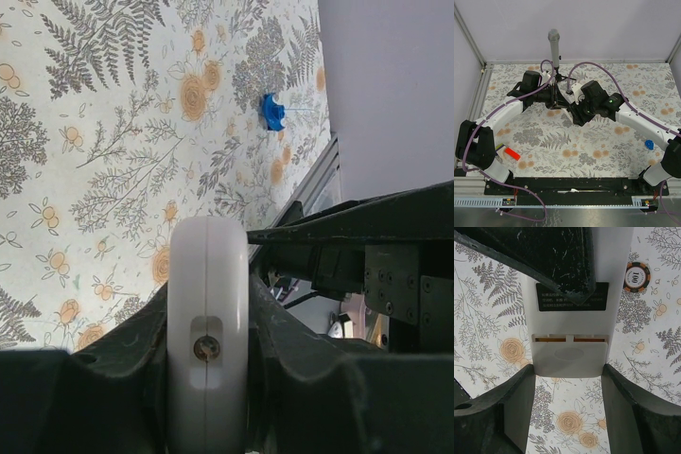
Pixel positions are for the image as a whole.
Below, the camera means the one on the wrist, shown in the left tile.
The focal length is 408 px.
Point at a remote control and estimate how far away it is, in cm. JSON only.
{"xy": [206, 275], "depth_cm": 8.2}
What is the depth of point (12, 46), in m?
0.26
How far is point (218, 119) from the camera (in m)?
0.46
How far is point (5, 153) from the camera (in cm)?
26.0
